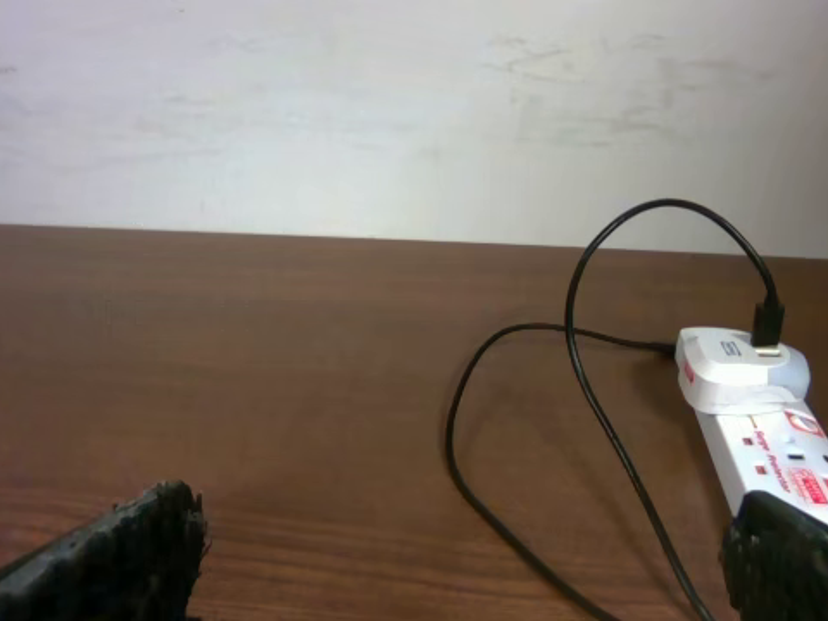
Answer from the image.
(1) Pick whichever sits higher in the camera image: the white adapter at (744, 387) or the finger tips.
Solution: the white adapter at (744, 387)
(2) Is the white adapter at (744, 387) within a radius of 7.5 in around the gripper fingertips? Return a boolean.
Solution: false
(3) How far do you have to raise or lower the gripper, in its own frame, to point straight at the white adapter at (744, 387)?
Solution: down 4.2 in
